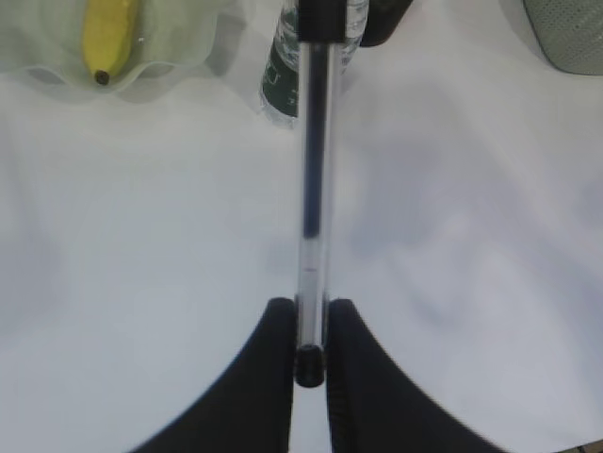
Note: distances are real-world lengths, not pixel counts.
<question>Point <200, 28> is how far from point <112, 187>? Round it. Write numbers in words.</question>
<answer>Fourteen centimetres.</answer>
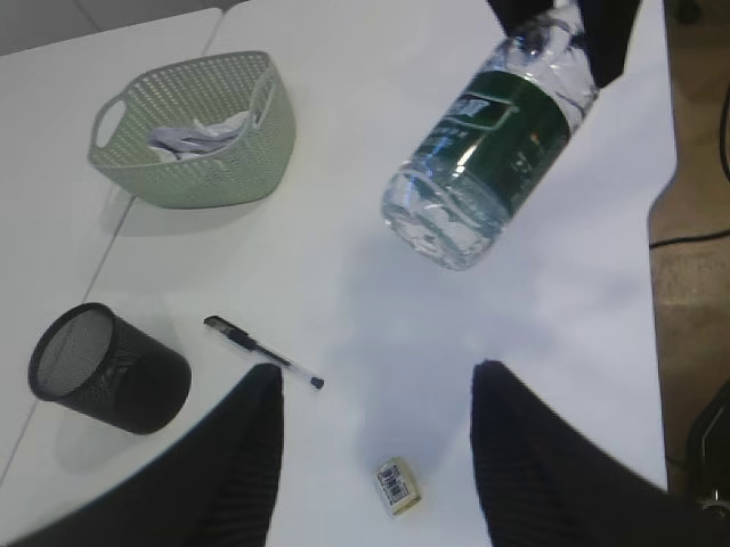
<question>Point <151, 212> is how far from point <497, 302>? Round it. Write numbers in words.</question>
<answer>Forty-four centimetres.</answer>
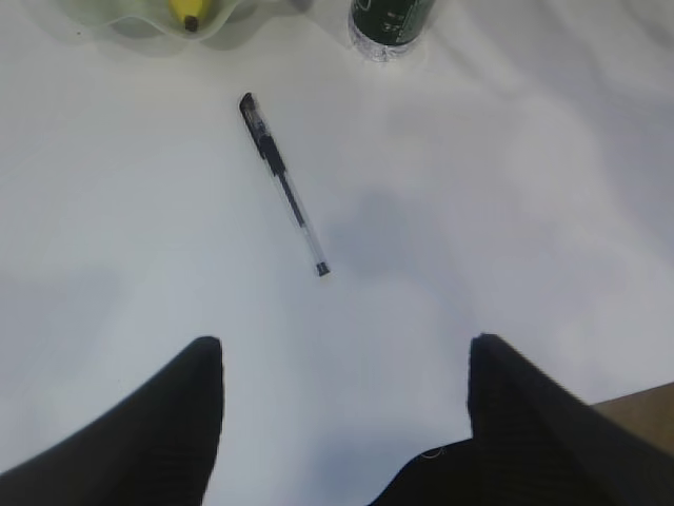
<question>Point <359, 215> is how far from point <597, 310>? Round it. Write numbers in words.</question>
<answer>Twenty centimetres.</answer>
